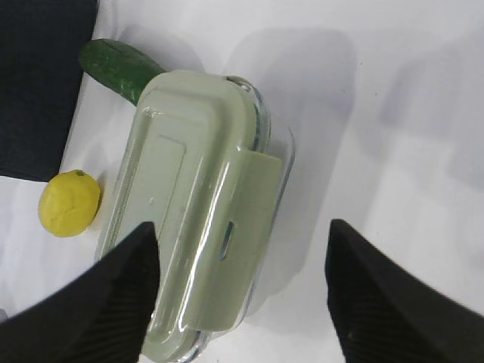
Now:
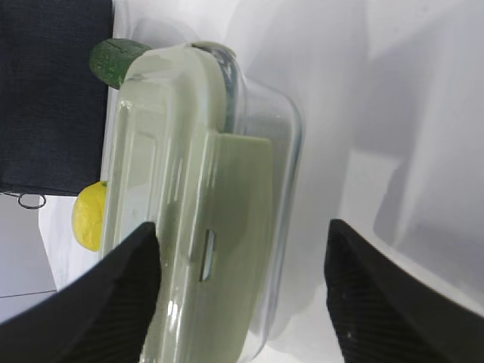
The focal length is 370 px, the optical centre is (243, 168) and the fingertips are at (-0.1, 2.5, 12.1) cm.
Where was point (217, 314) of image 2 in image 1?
[224, 285]
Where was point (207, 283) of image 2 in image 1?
[223, 260]
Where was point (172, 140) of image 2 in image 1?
[206, 150]
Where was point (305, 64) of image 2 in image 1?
[301, 102]
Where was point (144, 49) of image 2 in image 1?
[146, 58]
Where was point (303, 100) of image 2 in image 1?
[296, 128]
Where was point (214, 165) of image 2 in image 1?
[242, 174]
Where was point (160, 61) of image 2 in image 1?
[195, 84]
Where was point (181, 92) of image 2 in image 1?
[219, 114]
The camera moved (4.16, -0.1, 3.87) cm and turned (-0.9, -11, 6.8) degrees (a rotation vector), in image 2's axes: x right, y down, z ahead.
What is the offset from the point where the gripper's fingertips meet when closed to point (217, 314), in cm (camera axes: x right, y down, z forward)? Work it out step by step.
Match in image 1: (224, 285)
Lens distortion: small
Without the rotation = (224, 285) rotated by (0.9, 11, -6.8) degrees = (309, 277)
Parallax in x = 309 - 217 = 92 px
Pixels from centre = 309 - 243 = 66 px
Depth = (focal length · move right - pixels from centre · move ahead) / parallax = (370 · 4.16 - 66 · 3.87) / 92 = (1539.2 - 255.42) / 92 = 1283.78 / 92 = 14.0 cm
Right of the camera = (x - centre x) · depth / focal length = (217 - 243) · 14.0 / 370 = -1.0 cm
Down from the camera = (y - centre y) · depth / focal length = (314 - 168) · 14.0 / 370 = 5.5 cm
From the fingertips = (right, down, depth) - fingertips = (-1.0, 5.5, 14.0) - (-0.1, 2.5, 12.1) = (-0.9, 3.0, 1.9) cm
If I closed now, would that point be between the fingertips? no
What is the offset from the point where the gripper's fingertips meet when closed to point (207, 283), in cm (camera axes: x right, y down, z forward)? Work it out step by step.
Match in image 1: (223, 260)
Lens distortion: small
Without the rotation = (223, 260) rotated by (0.9, 11, -6.8) degrees = (305, 252)
Parallax in x = 305 - 207 = 98 px
Pixels from centre = 305 - 243 = 62 px
Depth = (focal length · move right - pixels from centre · move ahead) / parallax = (370 · 4.16 - 62 · 3.87) / 98 = (1539.2 - 239.94) / 98 = 1299.26 / 98 = 13.3 cm
Right of the camera = (x - centre x) · depth / focal length = (207 - 243) · 13.3 / 370 = -1.3 cm
Down from the camera = (y - centre y) · depth / focal length = (283 - 168) · 13.3 / 370 = 4.1 cm
From the fingertips = (right, down, depth) - fingertips = (-1.3, 4.1, 13.3) - (-0.1, 2.5, 12.1) = (-1.2, 1.6, 1.2) cm
If I closed now, would that point be between the fingertips? no
